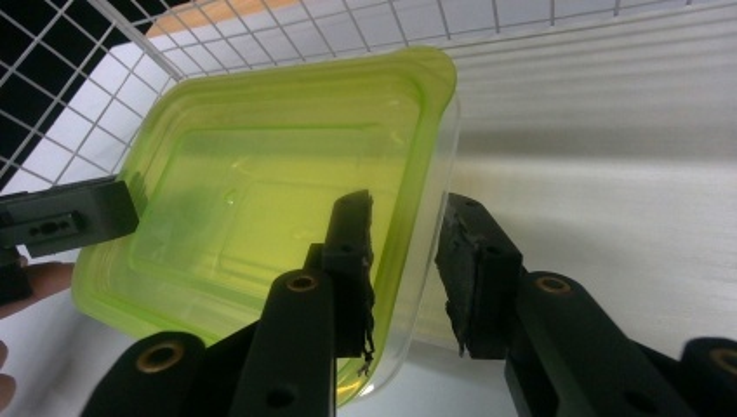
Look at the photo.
How far is the point at 433,395 from me, looking through this camera? approximately 0.140 m
How distant is the point at 433,395 from the point at 616,72? approximately 0.149 m
How far is the point at 614,134 away from the point at 51,167? approximately 0.472 m
